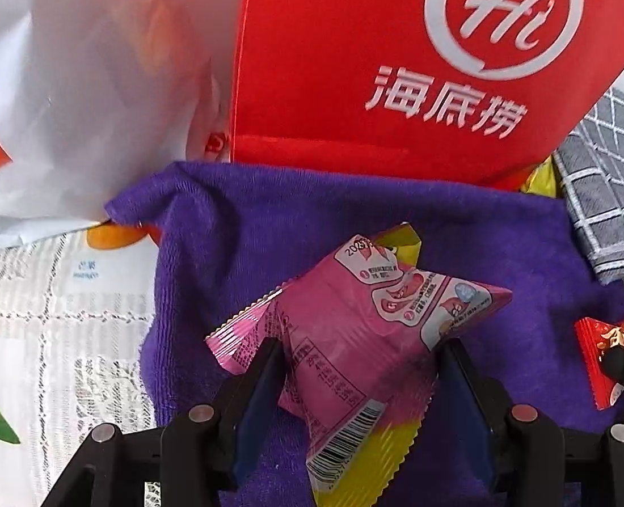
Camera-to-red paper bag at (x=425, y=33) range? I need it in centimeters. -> 12.4 centimetres.
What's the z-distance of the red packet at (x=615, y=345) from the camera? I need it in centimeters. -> 12.7 centimetres.
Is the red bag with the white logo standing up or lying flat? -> It appears to be standing upright.
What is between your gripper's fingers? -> A pink and yellow packet.
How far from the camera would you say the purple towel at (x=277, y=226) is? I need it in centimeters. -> 19.3 centimetres.
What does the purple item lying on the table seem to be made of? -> It seems to be made of soft, towel-like fabric.
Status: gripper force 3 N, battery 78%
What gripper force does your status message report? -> 3 N
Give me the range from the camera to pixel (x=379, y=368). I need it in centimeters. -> 9.7 centimetres.
